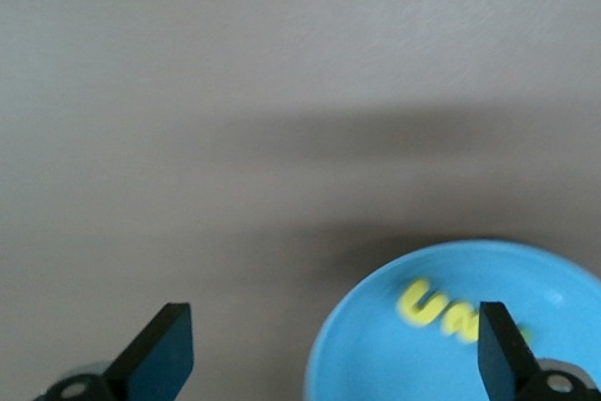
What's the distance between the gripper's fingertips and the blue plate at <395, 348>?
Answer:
Something like 5.9 in.
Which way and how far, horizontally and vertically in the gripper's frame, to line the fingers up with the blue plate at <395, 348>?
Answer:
Move 1.1 in to the right and 3.2 in down.
